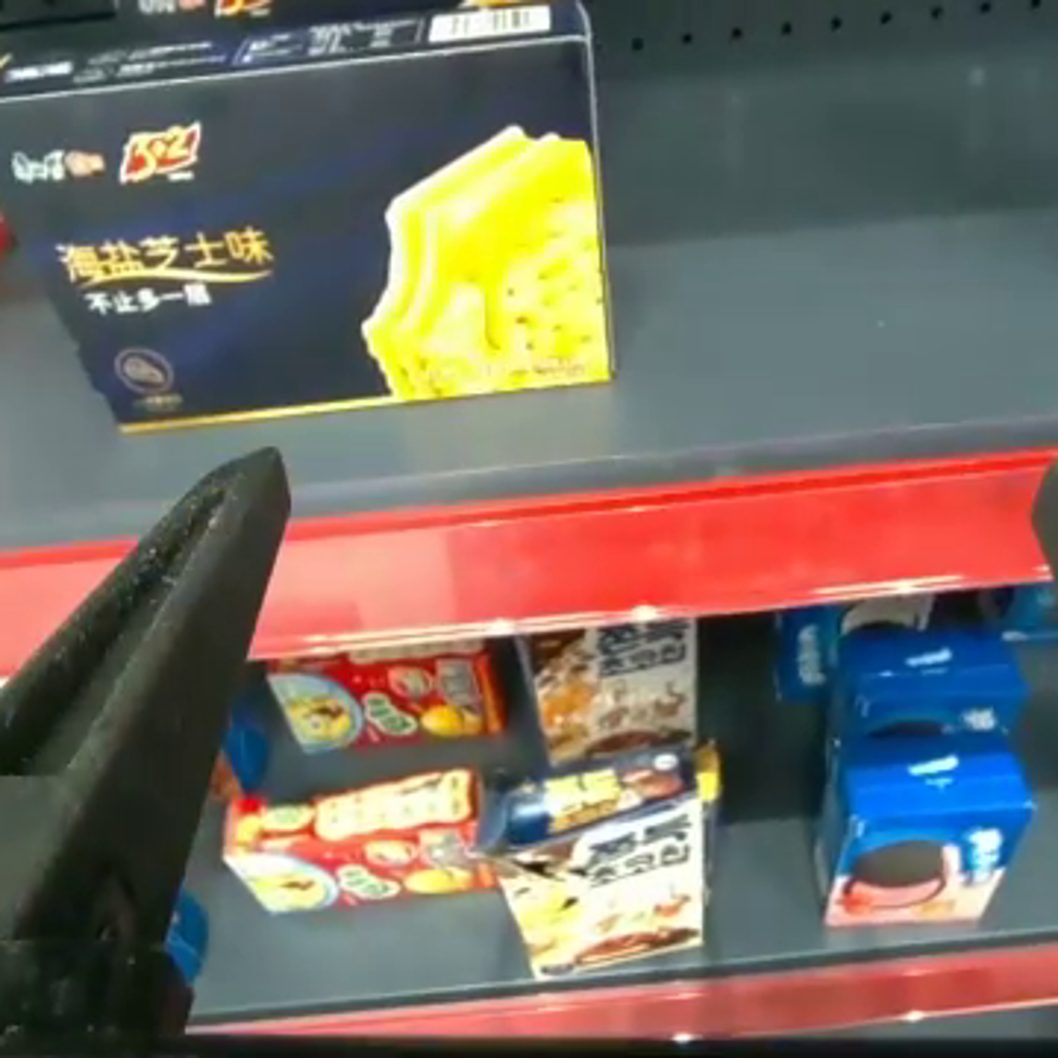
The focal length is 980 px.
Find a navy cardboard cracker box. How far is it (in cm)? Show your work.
Position in the image: (321, 221)
Edge pixels: (21, 237), (601, 180)
Size in the image = √((601 - 21)² + (237 - 180)²) = 583 px
Actual size ≈ 15.8 cm
Depth = focal length × actual size / size in the image = 980 × 15.8 / 583 = 26.6 cm
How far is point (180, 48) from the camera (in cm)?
25.3
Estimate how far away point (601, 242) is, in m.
0.272
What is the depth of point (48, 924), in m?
0.069
